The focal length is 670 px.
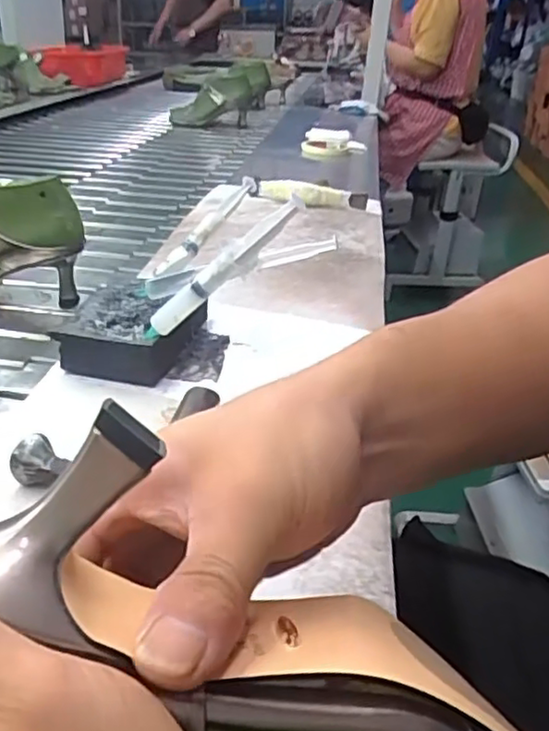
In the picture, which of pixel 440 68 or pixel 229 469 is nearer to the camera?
pixel 229 469

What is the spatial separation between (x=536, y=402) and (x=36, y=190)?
0.55 metres

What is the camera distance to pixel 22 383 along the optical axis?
604mm

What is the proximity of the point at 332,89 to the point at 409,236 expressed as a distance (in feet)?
2.19

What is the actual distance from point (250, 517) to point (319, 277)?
525 millimetres

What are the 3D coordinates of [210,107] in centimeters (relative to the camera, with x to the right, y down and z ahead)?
(-18.5, -72.5, 192.4)

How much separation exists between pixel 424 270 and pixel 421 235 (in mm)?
142

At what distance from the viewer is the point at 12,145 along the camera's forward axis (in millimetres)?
1659

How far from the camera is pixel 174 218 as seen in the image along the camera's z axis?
3.505ft

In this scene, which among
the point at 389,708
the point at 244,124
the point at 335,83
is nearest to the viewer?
the point at 389,708

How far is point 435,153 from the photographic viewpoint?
2.48m

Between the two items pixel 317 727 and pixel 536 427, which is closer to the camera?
pixel 317 727

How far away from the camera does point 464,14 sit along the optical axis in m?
2.31

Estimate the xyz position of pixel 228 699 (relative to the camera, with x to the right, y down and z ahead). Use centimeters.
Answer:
(-1.2, 8.9, 17.3)

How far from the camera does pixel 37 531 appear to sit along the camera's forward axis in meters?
0.17

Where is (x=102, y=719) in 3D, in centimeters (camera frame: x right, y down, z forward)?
(-3.6, 7.5, 13.5)

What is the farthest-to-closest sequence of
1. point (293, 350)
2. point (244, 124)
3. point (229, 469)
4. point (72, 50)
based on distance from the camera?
point (72, 50) → point (244, 124) → point (293, 350) → point (229, 469)

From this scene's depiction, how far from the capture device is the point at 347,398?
235 millimetres

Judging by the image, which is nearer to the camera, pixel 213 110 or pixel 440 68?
pixel 213 110

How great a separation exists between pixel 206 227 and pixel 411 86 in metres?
2.13

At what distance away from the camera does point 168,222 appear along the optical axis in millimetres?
1054

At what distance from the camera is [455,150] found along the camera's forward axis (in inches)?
98.39

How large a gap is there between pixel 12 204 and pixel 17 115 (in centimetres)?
135.3
